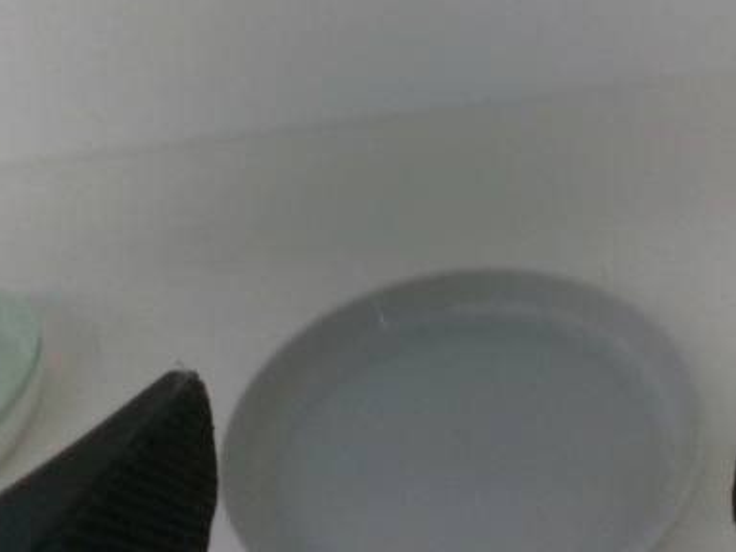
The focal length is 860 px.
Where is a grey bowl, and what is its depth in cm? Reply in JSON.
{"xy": [468, 420], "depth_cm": 35.1}
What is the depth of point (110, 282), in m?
0.493
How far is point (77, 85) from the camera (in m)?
0.630
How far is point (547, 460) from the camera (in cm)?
32.7
